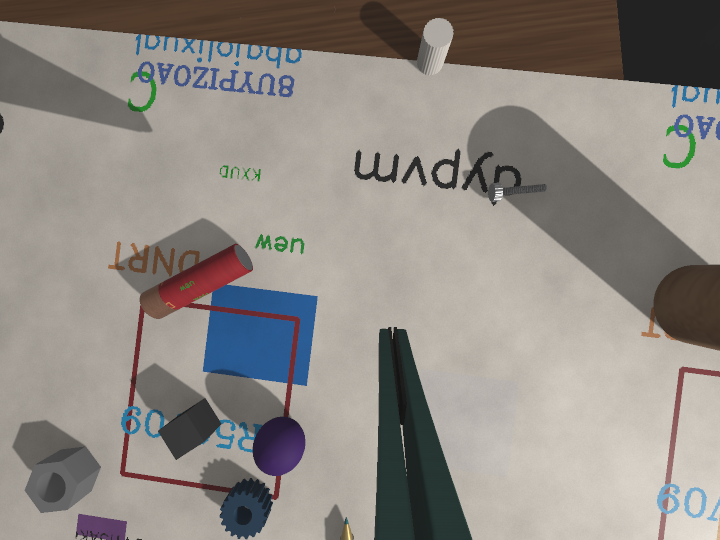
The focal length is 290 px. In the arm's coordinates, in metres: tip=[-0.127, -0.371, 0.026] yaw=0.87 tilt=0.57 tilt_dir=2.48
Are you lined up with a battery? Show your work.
Battery: pixel (196, 282)
Going straight down, the gripper lands at: (381, 304)
Gap right in the picture ≈ -0.118 m
Gap up in the picture ≈ 0.014 m
Picture right, in the arm's axes = (cos(yaw), sin(yaw)) = (cos(0.87), sin(0.87)) = (0.645, 0.764)
Picture up, in the arm's axes = (-sin(yaw), cos(yaw)) = (-0.764, 0.645)
Move = gap right × picture right + gap up × picture up = -0.118 × (0.645, 0.764) + 0.014 × (-0.764, 0.645) = (-0.087, -0.081) m
Target = tip + move = (-0.127, -0.371) + (-0.087, -0.081) = (-0.214, -0.452) m
Distance to move = √((-0.087)² + (-0.081)²) = 0.119 m
Lined up (within 0.02 m)? 0.119 ≥ 0.02, so no
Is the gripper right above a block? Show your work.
Block: pixel (190, 429)
Going straight down, the gripper lands at: (381, 304)
Gap right in the picture ≈ -0.120 m
Gap up in the picture ≈ -0.078 m
Picture right, in the arm's axes = (cos(yaw), sin(yaw)) = (cos(0.87), sin(0.87)) = (0.645, 0.764)
Picture up, in the arm's axes = (-sin(yaw), cos(yaw)) = (-0.764, 0.645)
Move = gap right × picture right + gap up × picture up = -0.120 × (0.645, 0.764) + (-0.078) × (-0.764, 0.645) = (-0.018, -0.142) m
Target = tip + move = (-0.127, -0.371) + (-0.018, -0.142) = (-0.145, -0.513) m
Distance to move = √((-0.018)² + (-0.142)²) = 0.143 m
Lined up (within 0.02 m)? 0.143 ≥ 0.02, so no
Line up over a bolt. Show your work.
Bolt: pixel (498, 191)
Going straight down, the gripper lands at: (381, 304)
Gap right in the picture ≈ 0.074 m
Gap up in the picture ≈ 0.075 m
Picture right, in the arm's axes = (cos(yaw), sin(yaw)) = (cos(0.87), sin(0.87)) = (0.645, 0.764)
Picture up, in the arm's axes = (-sin(yaw), cos(yaw)) = (-0.764, 0.645)
Move = gap right × picture right + gap up × picture up = 0.074 × (0.645, 0.764) + 0.075 × (-0.764, 0.645) = (-0.010, 0.105) m
Target = tip + move = (-0.127, -0.371) + (-0.010, 0.105) = (-0.137, -0.266) m
Distance to move = √((-0.010)² + 0.105²) = 0.105 m
Already lined up (within 0.02 m)? 0.105 ≥ 0.02, so no
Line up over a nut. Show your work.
Nut: pixel (53, 487)
Going straight down, the gripper lands at: (381, 304)
Gap right in the picture ≈ -0.224 m
Gap up in the picture ≈ -0.128 m
Picture right, in the arm's axes = (cos(yaw), sin(yaw)) = (cos(0.87), sin(0.87)) = (0.645, 0.764)
Picture up, in the arm's axes = (-sin(yaw), cos(yaw)) = (-0.764, 0.645)
Move = gap right × picture right + gap up × picture up = -0.224 × (0.645, 0.764) + (-0.128) × (-0.764, 0.645) = (-0.047, -0.254) m
Target = tip + move = (-0.127, -0.371) + (-0.047, -0.254) = (-0.174, -0.625) m
Distance to move = √((-0.047)² + (-0.254)²) = 0.258 m
Already lined up (within 0.02 m)? 0.258 ≥ 0.02, so no
